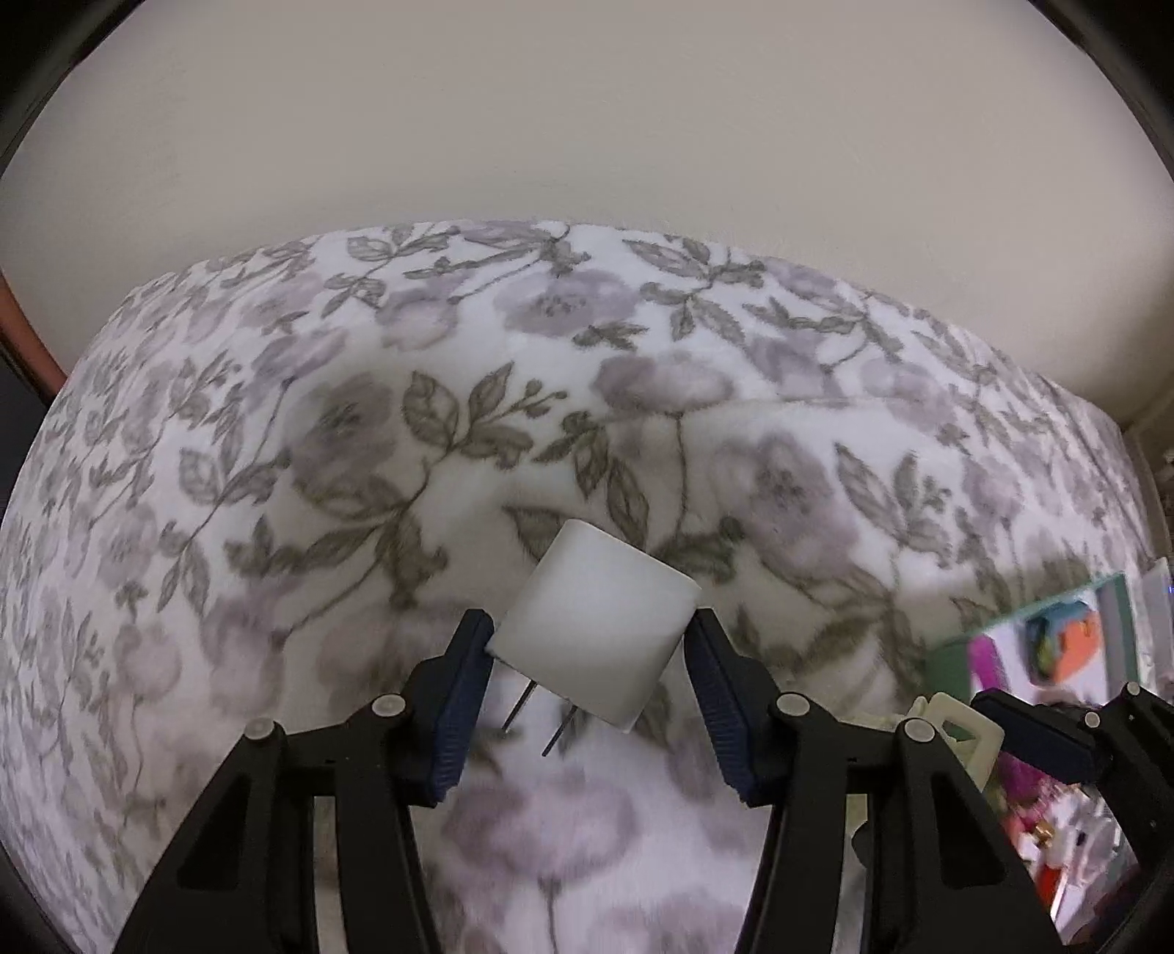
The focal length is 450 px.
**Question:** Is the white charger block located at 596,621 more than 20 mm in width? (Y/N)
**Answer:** Y

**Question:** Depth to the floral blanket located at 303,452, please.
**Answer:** Close to 187 mm.

